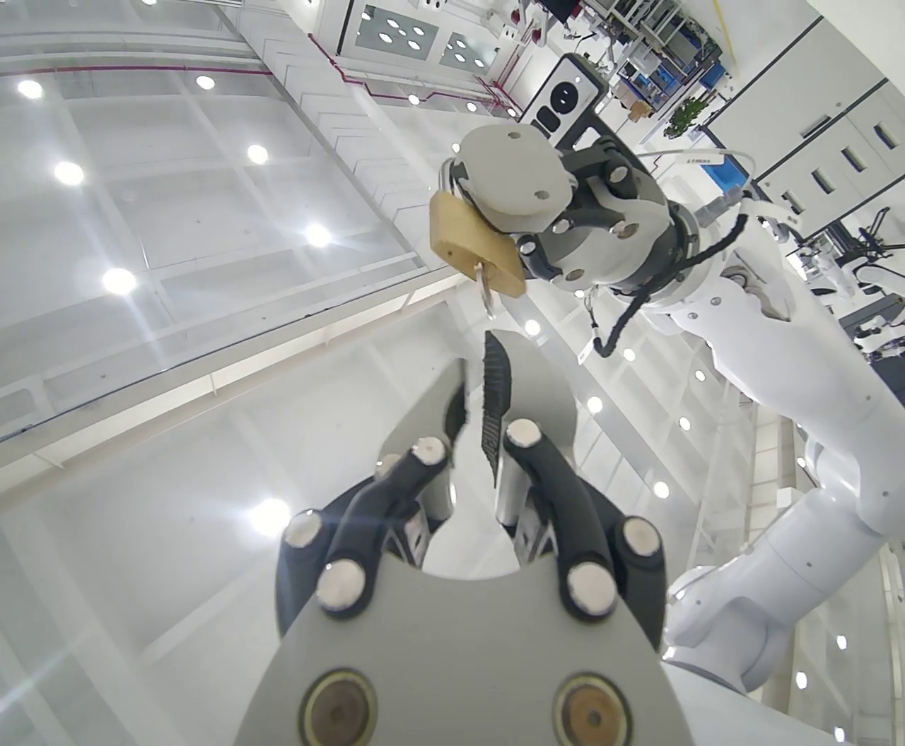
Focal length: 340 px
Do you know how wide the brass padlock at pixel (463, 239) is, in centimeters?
Just about 2.3 cm.
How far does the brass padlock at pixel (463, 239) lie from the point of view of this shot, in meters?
I'd estimate 0.135 m.
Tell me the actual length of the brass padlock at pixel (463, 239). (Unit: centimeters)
Best guess, 5.2 cm.
